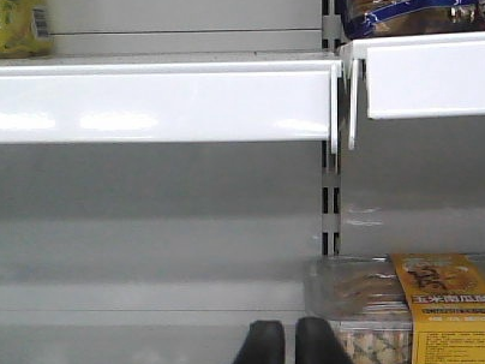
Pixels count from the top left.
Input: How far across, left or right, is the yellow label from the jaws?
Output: right 0.129 meters
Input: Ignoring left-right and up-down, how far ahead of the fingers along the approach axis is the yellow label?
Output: 0.302 meters
